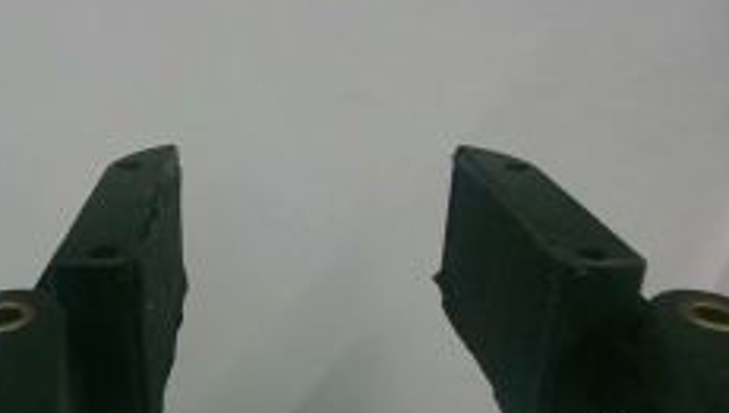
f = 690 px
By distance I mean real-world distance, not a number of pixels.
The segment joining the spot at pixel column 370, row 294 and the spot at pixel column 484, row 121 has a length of 7.6 centimetres.
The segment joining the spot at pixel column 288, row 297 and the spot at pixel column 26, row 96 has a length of 10.1 centimetres.
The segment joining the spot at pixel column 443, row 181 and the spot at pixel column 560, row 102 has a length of 5.7 centimetres.
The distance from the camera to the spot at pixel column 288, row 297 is 16.4 centimetres.
